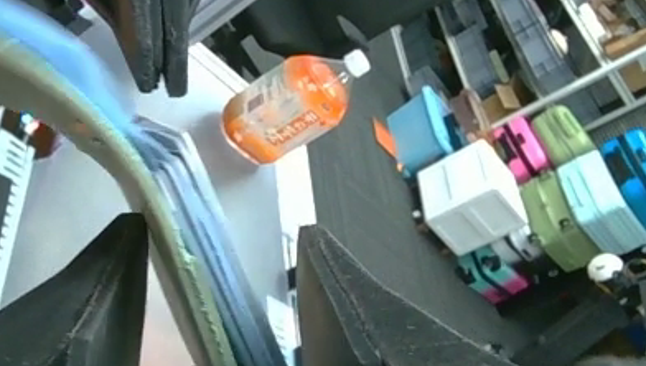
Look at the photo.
Of the spot at (641, 35) and the holder near (14, 50), the camera is farther from the spot at (641, 35).
The spot at (483, 71) has a depth from the camera of 5.1 m.
The actual distance between the spot at (483, 71) and the holder near (14, 50) is close to 5.2 m.
In this image, the depth of the spot at (434, 262) is roughly 4.1 m.
